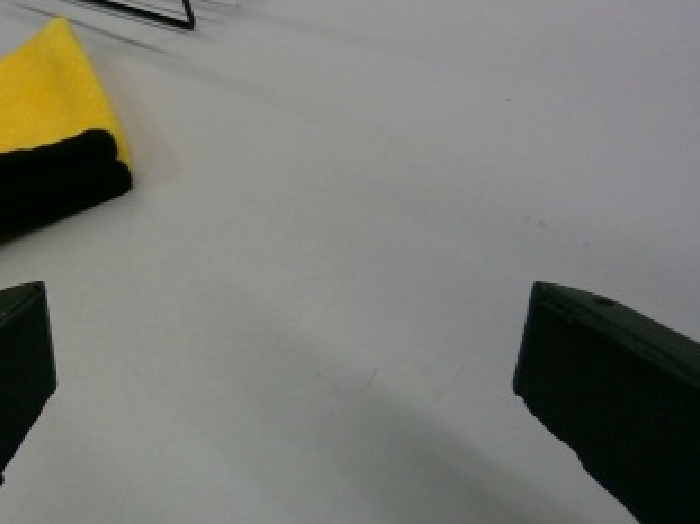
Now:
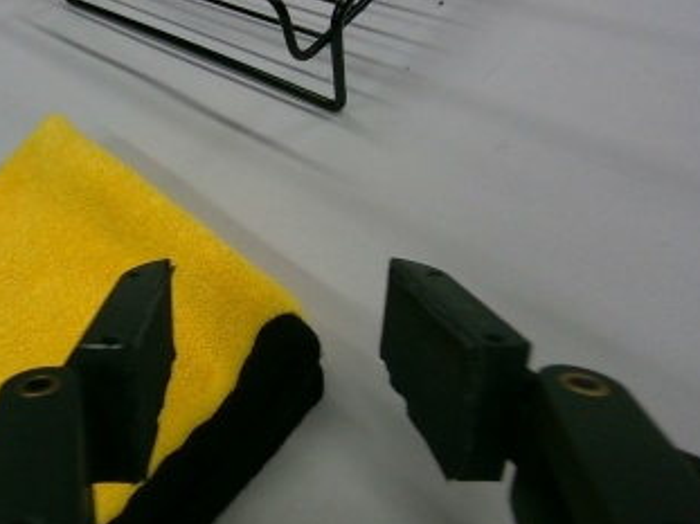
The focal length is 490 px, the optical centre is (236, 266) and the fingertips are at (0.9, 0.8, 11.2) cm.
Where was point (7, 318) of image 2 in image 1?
out of view
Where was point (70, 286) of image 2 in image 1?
[25, 110]
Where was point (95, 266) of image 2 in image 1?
[42, 99]
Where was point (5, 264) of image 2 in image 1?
[2, 94]
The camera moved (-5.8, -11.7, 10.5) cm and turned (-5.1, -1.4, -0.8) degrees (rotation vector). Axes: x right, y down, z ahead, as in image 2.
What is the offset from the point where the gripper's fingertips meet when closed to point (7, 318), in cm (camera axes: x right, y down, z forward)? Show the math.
Match in image 1: out of view, so can't triangulate
Estimated depth ≈ 15.5 cm
Right of the camera = (x − centre x) × depth ÷ focal length = (7 − 236) × 15.5 ÷ 490 = -7.2 cm
Down from the camera = (y − centre y) × depth ÷ focal length = (318 − 266) × 15.5 ÷ 490 = 1.6 cm
Offset = (right, down, depth) − fingertips = (-7.2, 1.6, 15.5) − (0.9, 0.8, 11.2) = (-8.1, 0.8, 4.3) cm
Between the fingers? no
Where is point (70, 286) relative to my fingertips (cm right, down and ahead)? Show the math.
Match in image 1: (25, 110)
Lens distortion: small
Corrected for the turn = (25, 110) rotated by (5.1, 1.4, 0.8) degrees = (35, 59)
Parallax in y = 59 − 286 = -227 px
Pixels from centre = 59 − 266 = -207 px
Depth = (focal length × move down − pixels from centre × move ahead) ÷ parallax = (490 × (-11.7) − (-207) × 10.5) ÷ (-227) = (-5733 − (-2173.5)) ÷ (-227) = -3559.5 ÷ (-227) = 15.7 cm
Right of the camera = (x − centre x) × depth ÷ focal length = (70 − 236) × 15.7 ÷ 490 = -5.3 cm
Down from the camera = (y − centre y) × depth ÷ focal length = (286 − 266) × 15.7 ÷ 490 = 0.6 cm
Offset = (right, down, depth) − fingertips = (-5.3, 0.6, 15.7) − (0.9, 0.8, 11.2) = (-6.2, -0.2, 4.5) cm
Between the fingers? no
